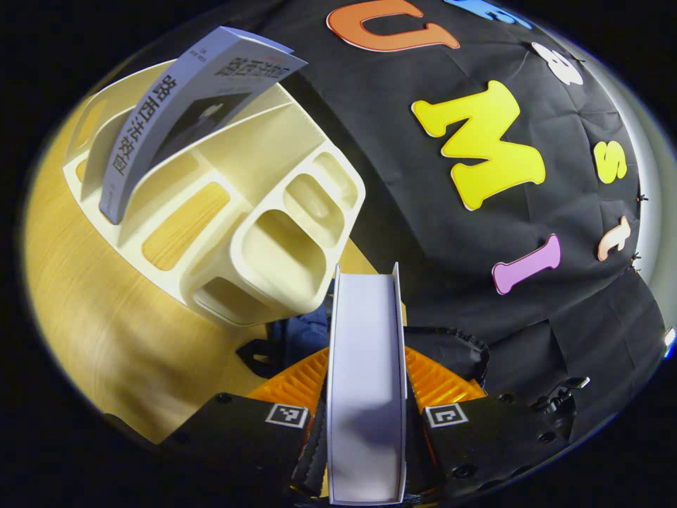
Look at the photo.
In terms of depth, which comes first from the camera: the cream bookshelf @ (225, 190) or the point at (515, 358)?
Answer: The cream bookshelf @ (225, 190)
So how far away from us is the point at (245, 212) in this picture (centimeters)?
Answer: 33.3 cm
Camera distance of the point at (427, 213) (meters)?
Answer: 0.537 m
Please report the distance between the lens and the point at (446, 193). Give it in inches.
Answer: 19.6 in
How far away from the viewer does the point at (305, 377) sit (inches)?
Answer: 3.9 in
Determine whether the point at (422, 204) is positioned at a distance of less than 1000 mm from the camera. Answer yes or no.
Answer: Yes
